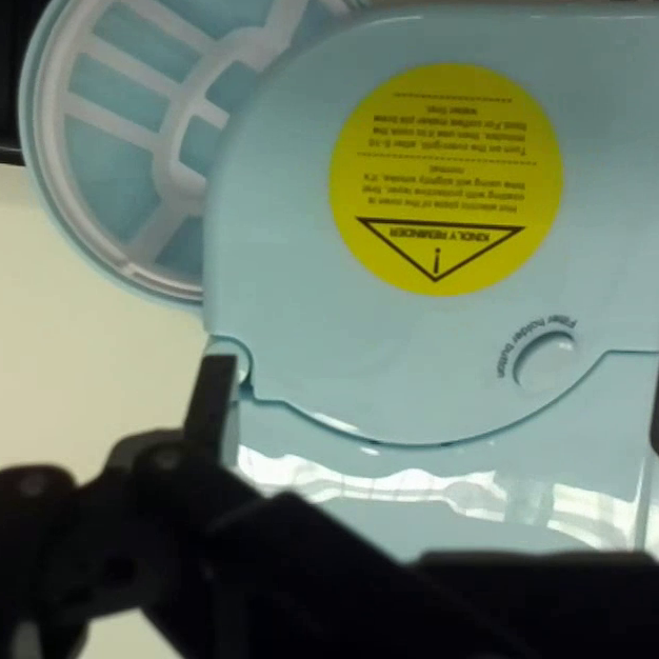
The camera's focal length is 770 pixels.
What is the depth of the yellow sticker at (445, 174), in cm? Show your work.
Physical span ≈ 6.5 cm
Edges: (445, 64), (445, 295)
Span in the image = 295 − 64 = 231 px
Distance = focal length × physical span / span in the image = 770 × 6.5 / 231 = 21.7 cm
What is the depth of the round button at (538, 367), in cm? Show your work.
Physical span ≈ 2.1 cm
Edges: (523, 388), (566, 332)
Span in the image = √((566 − 523)² + (388 − 332)²) = 71 px
Distance = focal length × physical span / span in the image = 770 × 2.1 / 71 = 22.8 cm
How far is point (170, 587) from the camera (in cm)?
11.7
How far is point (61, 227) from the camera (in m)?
0.24
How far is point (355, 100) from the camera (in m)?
0.22
